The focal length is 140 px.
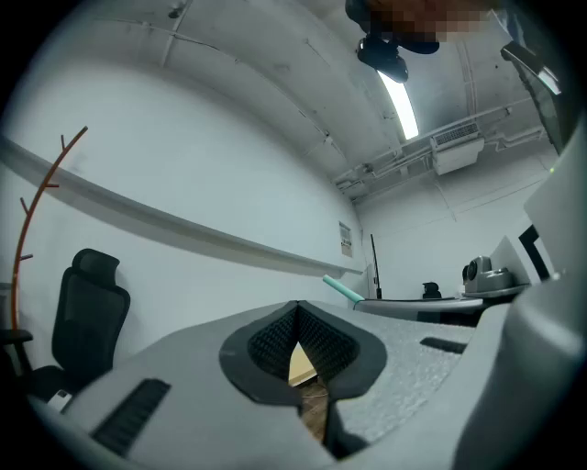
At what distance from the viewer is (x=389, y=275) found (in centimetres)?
212.9

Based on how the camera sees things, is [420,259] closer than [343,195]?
Yes

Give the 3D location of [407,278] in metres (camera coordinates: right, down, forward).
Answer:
(1.890, 0.748, 1.890)

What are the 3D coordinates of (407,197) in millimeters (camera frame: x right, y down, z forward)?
(2251, -726, 2276)

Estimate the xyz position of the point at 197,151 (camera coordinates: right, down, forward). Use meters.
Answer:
(-0.759, -0.650, 0.855)

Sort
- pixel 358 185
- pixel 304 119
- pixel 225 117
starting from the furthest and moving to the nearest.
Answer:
pixel 358 185
pixel 304 119
pixel 225 117

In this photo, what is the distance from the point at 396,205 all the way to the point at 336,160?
1538mm

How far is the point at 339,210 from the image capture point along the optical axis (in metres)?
2.392

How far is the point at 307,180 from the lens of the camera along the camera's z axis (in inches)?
74.53

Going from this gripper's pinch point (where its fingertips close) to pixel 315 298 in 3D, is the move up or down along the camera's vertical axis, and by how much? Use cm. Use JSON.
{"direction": "down", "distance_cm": 73.1}

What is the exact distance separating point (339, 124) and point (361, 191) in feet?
5.091

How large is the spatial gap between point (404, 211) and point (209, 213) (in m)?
3.064

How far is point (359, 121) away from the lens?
1611 mm

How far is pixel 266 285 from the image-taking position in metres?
1.184

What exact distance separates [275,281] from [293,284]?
0.241m

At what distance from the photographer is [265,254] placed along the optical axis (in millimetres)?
1272

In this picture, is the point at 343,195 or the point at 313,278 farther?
the point at 343,195

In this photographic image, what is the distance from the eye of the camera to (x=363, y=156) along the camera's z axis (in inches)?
84.84

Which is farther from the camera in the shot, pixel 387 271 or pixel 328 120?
pixel 387 271

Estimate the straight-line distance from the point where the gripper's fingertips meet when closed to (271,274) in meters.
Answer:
1.210

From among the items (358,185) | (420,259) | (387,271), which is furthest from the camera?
(358,185)

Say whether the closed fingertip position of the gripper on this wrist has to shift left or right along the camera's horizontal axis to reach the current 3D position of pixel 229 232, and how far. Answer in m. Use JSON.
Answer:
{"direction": "left", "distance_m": 0.463}

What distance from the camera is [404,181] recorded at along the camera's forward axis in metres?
2.338

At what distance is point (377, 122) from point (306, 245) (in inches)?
83.57

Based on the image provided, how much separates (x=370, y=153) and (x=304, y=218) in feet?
5.967

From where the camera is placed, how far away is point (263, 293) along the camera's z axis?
3.735ft

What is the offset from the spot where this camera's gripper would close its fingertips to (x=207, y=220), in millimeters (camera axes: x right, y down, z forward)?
(-581, -141, 712)
